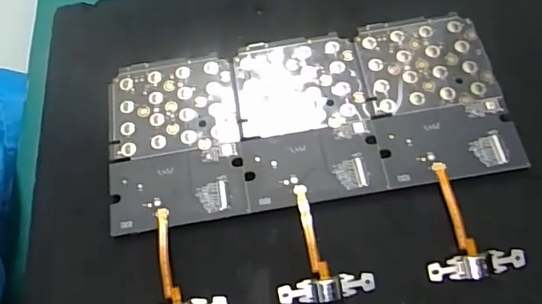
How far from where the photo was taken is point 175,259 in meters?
0.197

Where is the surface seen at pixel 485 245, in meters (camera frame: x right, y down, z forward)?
(0.080, 0.035, 0.190)

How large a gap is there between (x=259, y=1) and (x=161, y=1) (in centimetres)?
5.0

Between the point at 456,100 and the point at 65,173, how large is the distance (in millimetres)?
168

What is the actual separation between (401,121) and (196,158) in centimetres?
8.7

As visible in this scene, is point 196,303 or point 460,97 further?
point 460,97

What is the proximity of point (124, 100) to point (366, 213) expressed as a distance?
0.117m

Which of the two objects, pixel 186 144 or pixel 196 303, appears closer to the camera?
pixel 196 303

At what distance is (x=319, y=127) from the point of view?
0.707 feet

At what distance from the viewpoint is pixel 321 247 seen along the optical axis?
196 mm

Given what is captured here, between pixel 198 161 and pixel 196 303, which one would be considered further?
pixel 198 161

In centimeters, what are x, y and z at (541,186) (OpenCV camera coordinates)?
(10.7, 1.4, 20.1)

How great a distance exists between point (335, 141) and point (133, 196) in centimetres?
8.6

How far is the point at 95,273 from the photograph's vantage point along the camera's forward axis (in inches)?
7.82

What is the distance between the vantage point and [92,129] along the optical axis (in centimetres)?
22.5

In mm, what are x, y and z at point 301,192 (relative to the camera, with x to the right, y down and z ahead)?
(12, 16, 203)

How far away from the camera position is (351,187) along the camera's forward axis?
20.3 cm

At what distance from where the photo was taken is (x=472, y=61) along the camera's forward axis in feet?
0.725

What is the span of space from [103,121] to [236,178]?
0.067m

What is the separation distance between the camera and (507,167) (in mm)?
200

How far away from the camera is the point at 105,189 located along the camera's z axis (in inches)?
8.35
